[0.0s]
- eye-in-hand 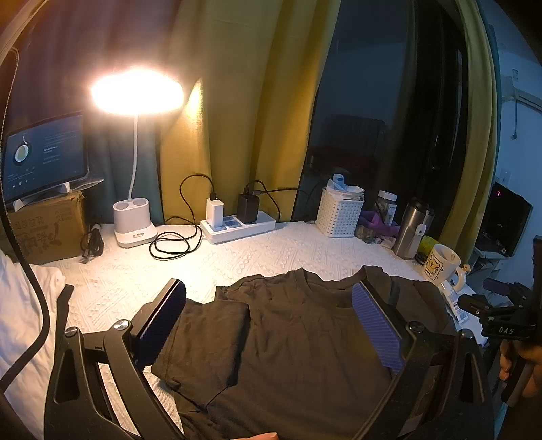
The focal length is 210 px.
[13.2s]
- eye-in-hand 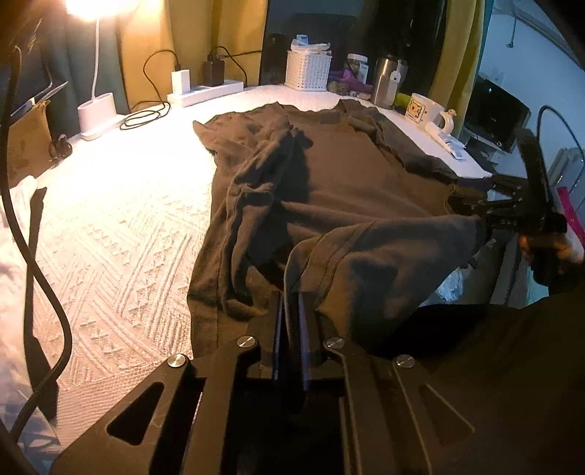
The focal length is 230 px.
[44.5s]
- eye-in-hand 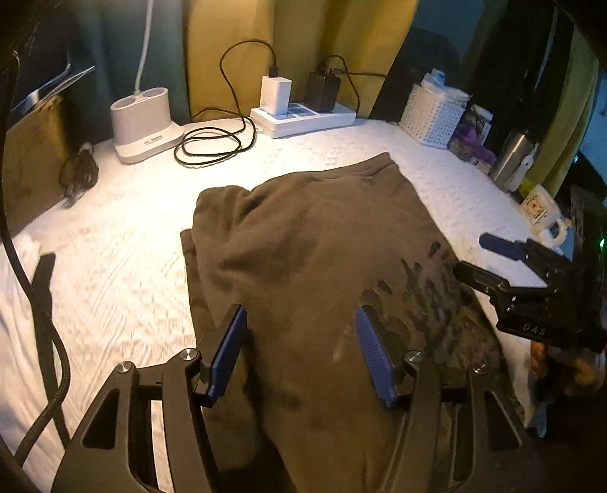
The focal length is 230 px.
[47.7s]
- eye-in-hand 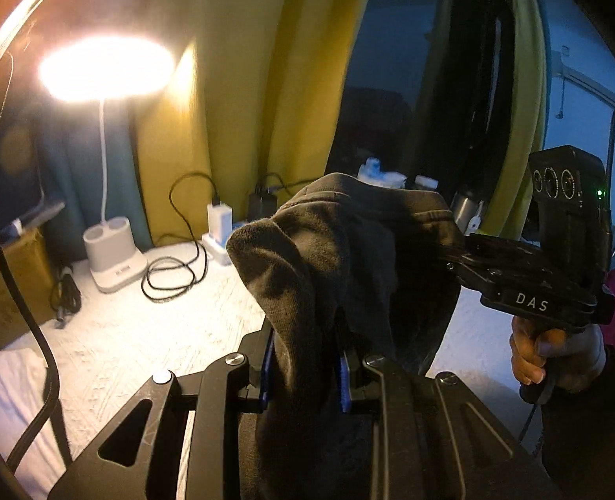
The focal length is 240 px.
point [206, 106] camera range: 10.9 inches
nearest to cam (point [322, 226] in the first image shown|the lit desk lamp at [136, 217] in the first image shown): The lit desk lamp at [136, 217] in the first image shown
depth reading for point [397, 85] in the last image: 21.9 inches
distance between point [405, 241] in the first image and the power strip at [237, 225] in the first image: 17.5 inches
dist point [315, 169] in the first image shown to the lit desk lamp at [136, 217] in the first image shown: 18.9 inches
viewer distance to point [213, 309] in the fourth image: 12.0 inches
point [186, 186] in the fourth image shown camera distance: 13.6 inches
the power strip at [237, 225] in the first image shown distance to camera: 19.5 inches
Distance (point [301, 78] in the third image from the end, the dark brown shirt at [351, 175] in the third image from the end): 16.8 inches
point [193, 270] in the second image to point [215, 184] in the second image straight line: 3.9 inches
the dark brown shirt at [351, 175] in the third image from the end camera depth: 9.5 inches
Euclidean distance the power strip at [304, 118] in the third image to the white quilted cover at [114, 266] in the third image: 12.4 inches
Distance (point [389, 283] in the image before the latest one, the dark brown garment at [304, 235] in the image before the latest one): 2.8 inches
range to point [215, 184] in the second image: 8.2 inches
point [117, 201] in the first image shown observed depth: 15.7 inches
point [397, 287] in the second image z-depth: 5.1 inches
